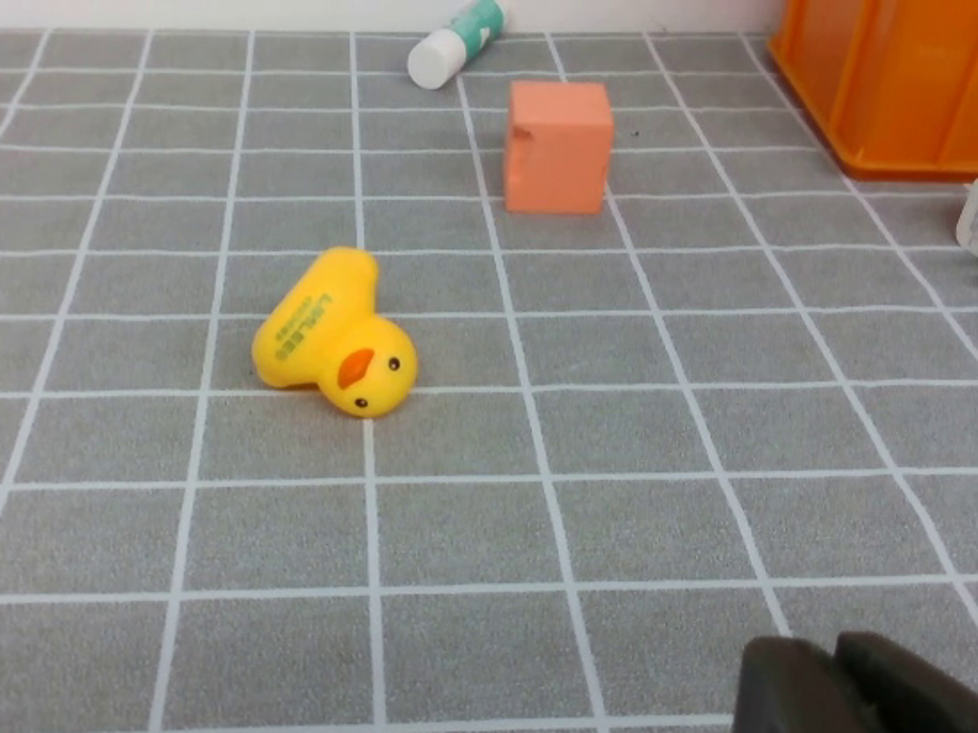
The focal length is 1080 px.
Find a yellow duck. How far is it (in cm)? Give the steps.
Location: (325, 337)
Opposite edges: (287, 294), (408, 394)
Span in the image = √((408 − 287)² + (394 − 294)²) = 157 px
True span ≈ 4.5 cm
Depth = focal length × true span / span in the image = 1080 × 4.5 / 157 = 31.0 cm
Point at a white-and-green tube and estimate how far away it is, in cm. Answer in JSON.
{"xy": [452, 45], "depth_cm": 49.1}
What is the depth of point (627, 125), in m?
0.469
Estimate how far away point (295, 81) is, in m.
0.498
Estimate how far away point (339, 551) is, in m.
0.280
